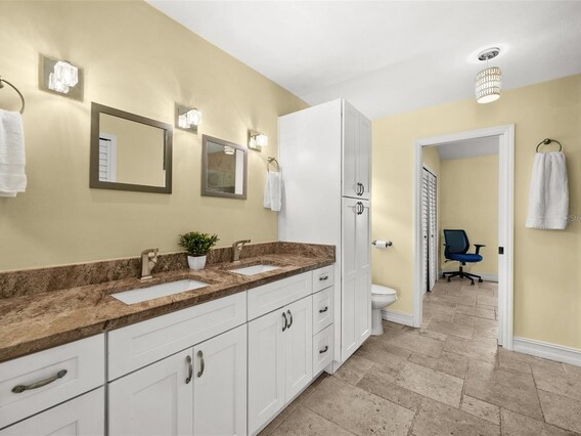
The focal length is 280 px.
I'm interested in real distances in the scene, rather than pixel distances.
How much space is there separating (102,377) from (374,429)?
152cm

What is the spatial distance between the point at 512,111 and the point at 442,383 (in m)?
2.52

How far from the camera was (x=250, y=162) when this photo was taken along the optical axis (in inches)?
92.1

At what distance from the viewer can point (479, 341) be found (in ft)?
9.35

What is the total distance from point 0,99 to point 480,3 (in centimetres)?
251

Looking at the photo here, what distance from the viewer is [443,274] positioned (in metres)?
5.59

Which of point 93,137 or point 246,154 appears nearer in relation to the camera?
point 93,137

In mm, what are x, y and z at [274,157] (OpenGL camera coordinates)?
(-156, 569, -2578)

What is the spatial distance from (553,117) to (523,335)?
200 centimetres

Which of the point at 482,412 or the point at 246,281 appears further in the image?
the point at 482,412

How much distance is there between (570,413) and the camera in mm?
1843

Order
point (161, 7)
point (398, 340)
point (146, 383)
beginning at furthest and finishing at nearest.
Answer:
point (398, 340) → point (161, 7) → point (146, 383)

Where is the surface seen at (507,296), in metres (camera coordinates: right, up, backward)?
(2.05, -0.74, -2.71)

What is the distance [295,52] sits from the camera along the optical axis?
7.00 feet

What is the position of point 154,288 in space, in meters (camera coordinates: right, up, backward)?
(-0.74, -0.38, -1.48)

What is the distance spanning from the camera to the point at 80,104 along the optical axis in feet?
4.40

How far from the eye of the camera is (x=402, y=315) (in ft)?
10.6

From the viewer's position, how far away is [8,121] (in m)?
1.06

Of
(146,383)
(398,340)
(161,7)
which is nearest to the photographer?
(146,383)

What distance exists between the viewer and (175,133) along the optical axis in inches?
69.4

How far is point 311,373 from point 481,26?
8.44 ft

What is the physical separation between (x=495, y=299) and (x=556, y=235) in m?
2.13

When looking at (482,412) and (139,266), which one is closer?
(139,266)
